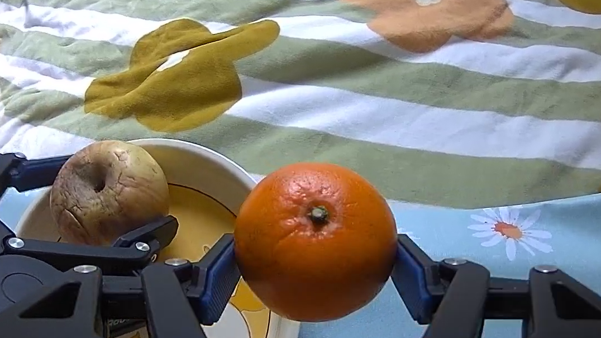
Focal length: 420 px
Quick one: tapping the wrinkled apple seen at (109, 189) to move it farther from the orange seen at (314, 234). left or right side, as seen in the image? Right
If the image were rotated 180 degrees in its own plane, which side of the orange seen at (314, 234) would the wrinkled apple seen at (109, 189) be on, right or left? Right
If you ran a tape measure from the lens to each object, which of the orange seen at (314, 234) or the wrinkled apple seen at (109, 189) would give the larger reading? The wrinkled apple
